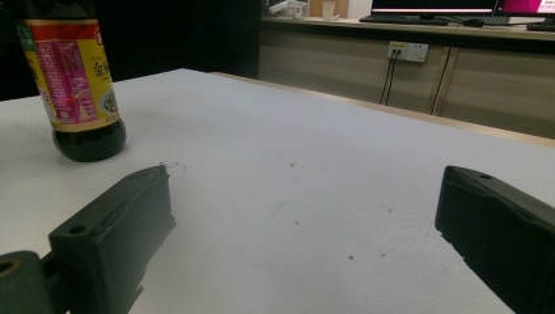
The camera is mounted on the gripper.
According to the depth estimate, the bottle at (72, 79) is twenty-six centimetres from the camera.
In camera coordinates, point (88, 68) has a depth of twenty-six centimetres.
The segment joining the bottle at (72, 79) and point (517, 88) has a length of one hundred fifty-four centimetres.
